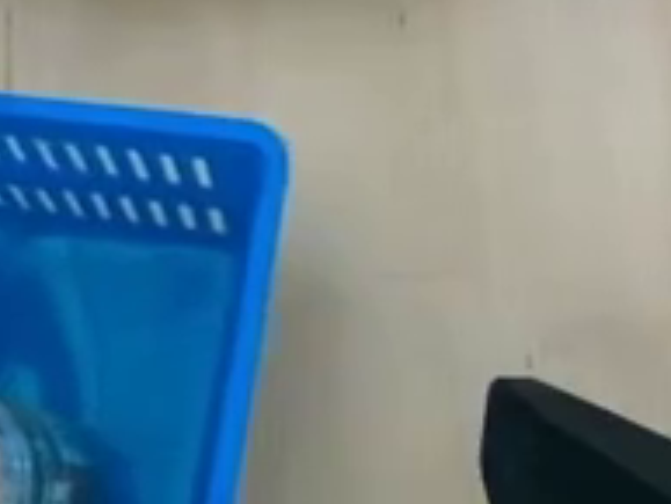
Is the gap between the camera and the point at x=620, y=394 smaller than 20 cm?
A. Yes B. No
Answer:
B
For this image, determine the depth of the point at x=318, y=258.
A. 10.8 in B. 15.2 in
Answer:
A
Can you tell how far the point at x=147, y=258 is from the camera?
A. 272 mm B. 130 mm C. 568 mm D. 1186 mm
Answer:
A
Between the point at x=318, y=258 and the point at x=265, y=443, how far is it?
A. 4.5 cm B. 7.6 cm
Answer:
A
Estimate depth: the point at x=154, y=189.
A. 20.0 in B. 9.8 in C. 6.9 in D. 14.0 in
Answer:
B
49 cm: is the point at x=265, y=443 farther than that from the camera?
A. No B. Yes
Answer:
A
